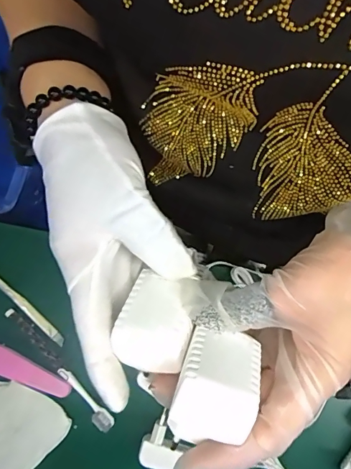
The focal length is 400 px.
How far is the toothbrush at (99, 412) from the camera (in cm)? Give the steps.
Opposite edges: (57, 370), (111, 428)
Real span parallel to the image plane ≈ 9.2 cm
Span in pixels = sqrt((111 - 57)^2 + (428 - 370)^2) = 79 px
Distance from the camera = focal length * real span / span in pixels = 400 * 9.2 / 79 = 46.6 cm
